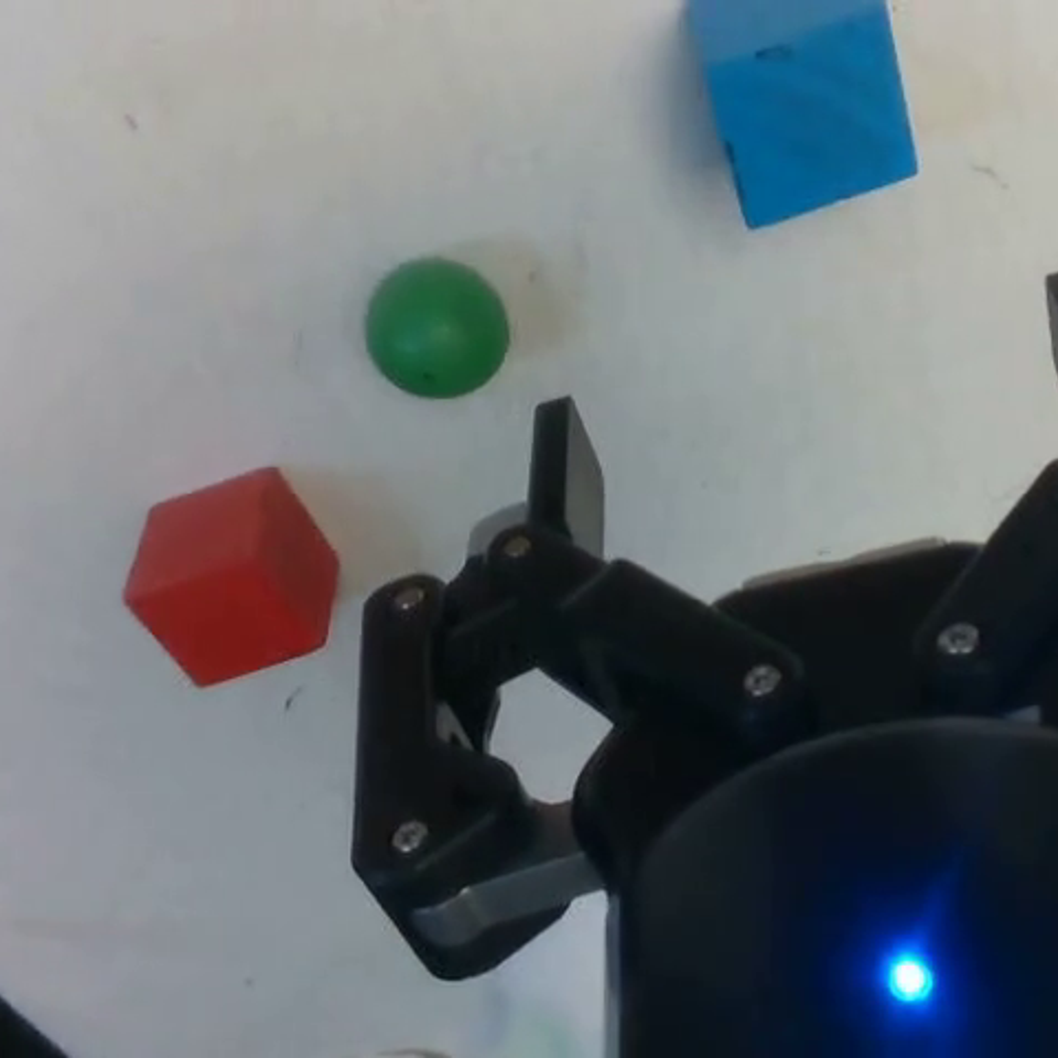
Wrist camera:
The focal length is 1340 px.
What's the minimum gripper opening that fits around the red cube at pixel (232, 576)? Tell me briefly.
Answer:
About 73 mm.
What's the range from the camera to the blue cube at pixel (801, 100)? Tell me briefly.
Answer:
That's 344 mm.
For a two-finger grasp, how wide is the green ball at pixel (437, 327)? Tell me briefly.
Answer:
roughly 43 mm
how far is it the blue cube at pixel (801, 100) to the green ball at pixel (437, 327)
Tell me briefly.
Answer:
Straight line: 127 mm.
